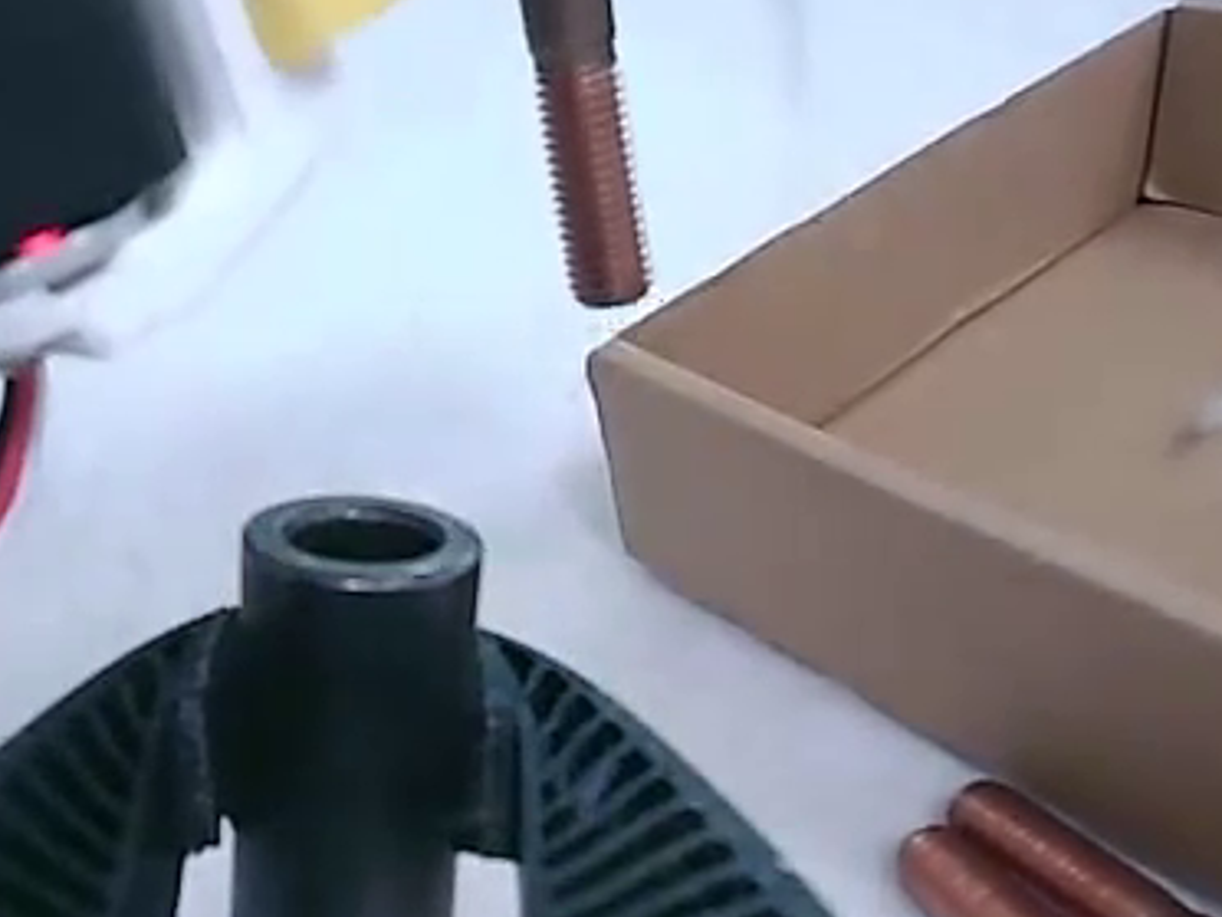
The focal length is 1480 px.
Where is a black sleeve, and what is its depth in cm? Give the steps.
Location: (353, 741)
Edges: (208, 744), (484, 744)
Span in pixels = 484 - 208 = 276 px
Actual span: about 2.2 cm
Depth = focal length * actual span / span in pixels = 1480 * 2.2 / 276 = 11.8 cm
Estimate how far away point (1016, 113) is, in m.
0.27
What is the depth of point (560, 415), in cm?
30.6
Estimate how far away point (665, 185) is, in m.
0.39
